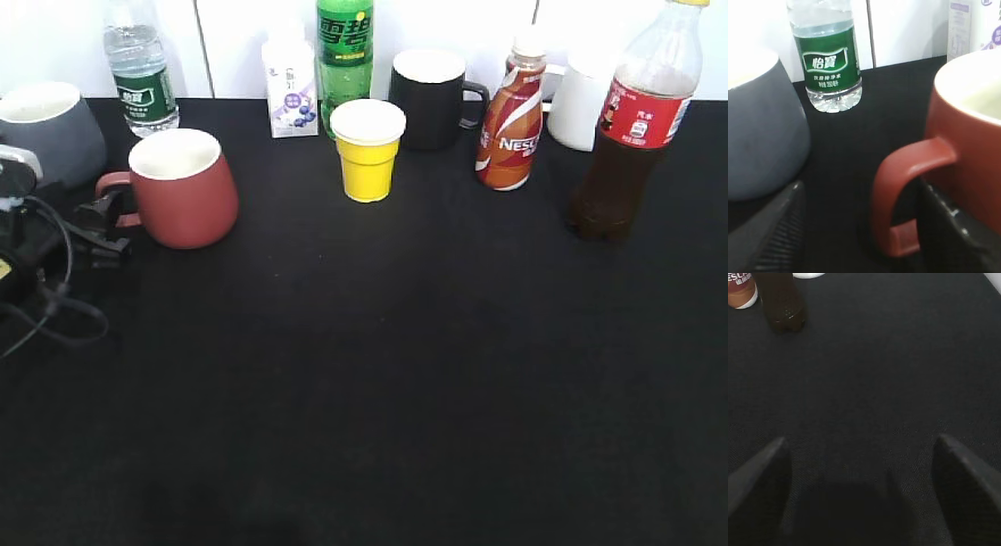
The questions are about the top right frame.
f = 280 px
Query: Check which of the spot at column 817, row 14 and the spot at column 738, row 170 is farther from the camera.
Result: the spot at column 817, row 14
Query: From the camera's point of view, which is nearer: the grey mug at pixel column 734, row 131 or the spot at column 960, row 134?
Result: the spot at column 960, row 134
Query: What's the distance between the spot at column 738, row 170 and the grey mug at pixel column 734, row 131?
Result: 2.7 cm
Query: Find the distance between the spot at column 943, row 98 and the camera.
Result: 11.7 cm
